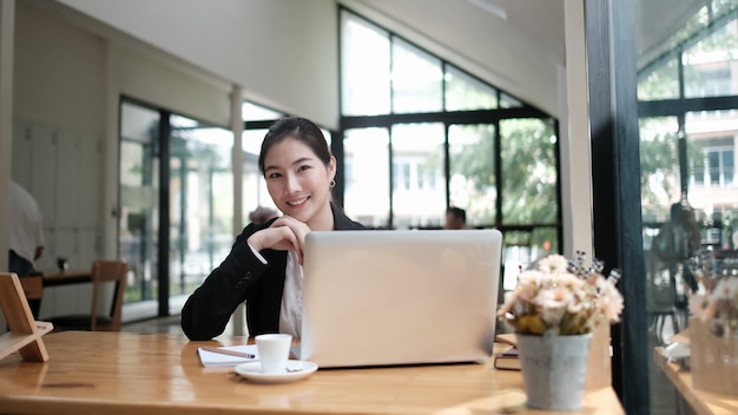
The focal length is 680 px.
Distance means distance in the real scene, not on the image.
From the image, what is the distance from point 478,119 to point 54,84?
235 inches

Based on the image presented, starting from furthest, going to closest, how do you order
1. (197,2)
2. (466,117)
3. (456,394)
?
(466,117), (197,2), (456,394)

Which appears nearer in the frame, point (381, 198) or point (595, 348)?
point (595, 348)

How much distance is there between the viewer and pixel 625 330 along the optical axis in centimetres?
199

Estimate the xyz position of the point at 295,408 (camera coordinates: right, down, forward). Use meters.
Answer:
(-0.12, 0.33, 1.11)

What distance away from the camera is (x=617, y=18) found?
2.09 metres

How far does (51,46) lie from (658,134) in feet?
21.4

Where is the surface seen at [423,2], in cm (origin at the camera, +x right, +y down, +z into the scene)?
(71, -267, 881)

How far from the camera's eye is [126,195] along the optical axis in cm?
786

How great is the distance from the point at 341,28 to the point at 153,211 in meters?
4.58

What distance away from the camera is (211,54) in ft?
21.6

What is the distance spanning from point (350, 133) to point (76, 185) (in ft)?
15.8

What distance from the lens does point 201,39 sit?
6.39m

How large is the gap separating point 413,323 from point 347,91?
9792 millimetres

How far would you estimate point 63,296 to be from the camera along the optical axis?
22.5ft

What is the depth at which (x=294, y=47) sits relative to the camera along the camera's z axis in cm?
904

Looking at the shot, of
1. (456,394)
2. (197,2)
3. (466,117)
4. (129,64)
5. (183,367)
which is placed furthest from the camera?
(466,117)

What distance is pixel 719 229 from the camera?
5.41 feet

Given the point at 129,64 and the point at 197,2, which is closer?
the point at 197,2

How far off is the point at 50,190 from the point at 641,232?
20.6 ft

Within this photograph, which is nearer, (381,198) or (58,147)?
(58,147)

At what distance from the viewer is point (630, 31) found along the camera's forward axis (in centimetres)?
203

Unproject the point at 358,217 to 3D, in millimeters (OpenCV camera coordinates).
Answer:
(-161, 161, 10883)
